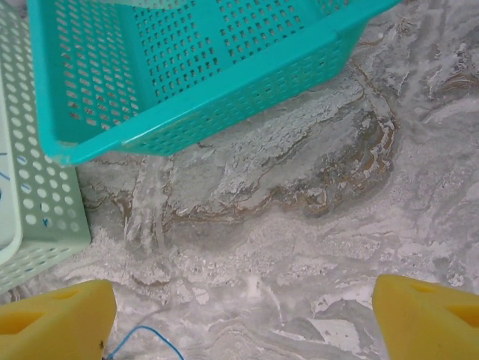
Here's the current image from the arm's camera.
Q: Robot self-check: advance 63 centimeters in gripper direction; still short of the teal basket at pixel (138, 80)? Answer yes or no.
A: no
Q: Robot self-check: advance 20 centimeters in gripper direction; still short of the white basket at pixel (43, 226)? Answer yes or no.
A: no
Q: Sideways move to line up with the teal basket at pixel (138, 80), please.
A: left 4 inches
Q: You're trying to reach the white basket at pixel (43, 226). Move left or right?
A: left
